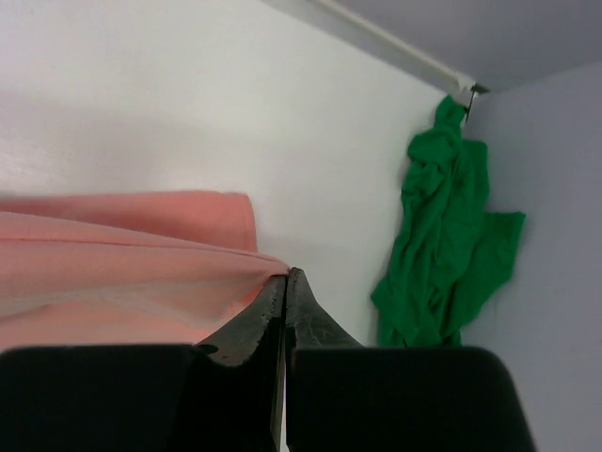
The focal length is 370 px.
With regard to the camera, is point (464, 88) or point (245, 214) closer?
point (245, 214)

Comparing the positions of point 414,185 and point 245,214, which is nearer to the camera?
point 245,214

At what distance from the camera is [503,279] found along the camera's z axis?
0.39 metres

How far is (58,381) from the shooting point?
32 mm

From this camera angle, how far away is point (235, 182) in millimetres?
351

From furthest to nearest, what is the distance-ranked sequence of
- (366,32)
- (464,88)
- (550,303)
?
1. (464,88)
2. (366,32)
3. (550,303)

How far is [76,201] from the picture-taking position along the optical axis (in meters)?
0.29

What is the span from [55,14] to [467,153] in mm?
412

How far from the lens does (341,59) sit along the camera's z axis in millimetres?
385

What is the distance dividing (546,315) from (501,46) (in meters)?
0.28

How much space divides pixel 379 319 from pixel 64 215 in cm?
33.2

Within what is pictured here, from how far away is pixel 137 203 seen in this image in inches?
12.36

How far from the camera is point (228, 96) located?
13.47 inches

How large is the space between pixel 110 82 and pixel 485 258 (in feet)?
1.31

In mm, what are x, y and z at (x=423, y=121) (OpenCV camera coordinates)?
(142, -126, 435)

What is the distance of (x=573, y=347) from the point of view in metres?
0.33

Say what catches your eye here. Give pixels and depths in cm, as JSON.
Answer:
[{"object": "green t-shirt", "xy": [442, 245], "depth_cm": 40.2}]

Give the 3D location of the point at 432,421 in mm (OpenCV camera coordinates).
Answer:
(10, 16, 30)
